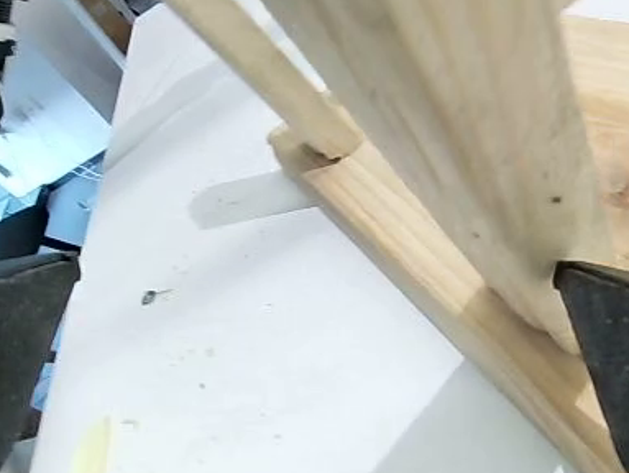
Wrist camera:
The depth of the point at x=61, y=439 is twenty-three centimetres.
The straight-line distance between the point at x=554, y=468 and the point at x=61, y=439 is twenty centimetres.
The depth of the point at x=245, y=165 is thirty-three centimetres.
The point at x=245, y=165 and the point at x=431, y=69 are twenty-seven centimetres apart.
